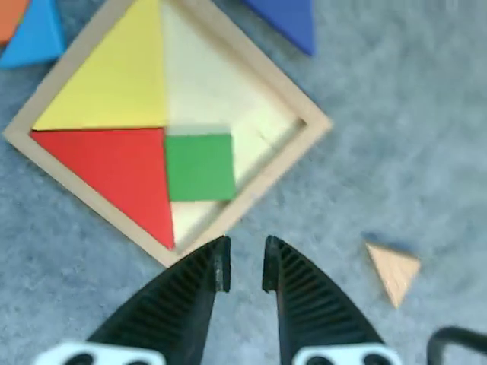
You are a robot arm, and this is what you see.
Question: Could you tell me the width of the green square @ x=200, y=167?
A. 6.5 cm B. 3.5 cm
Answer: B

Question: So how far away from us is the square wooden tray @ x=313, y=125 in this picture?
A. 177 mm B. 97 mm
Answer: A

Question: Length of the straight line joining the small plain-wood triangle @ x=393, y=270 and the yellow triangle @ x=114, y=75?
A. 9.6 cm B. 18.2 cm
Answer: B

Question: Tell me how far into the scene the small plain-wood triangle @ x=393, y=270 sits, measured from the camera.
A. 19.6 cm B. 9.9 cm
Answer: A

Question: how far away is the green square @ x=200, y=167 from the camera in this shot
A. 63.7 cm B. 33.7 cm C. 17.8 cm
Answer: C

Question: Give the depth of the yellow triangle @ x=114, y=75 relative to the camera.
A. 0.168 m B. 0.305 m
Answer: A

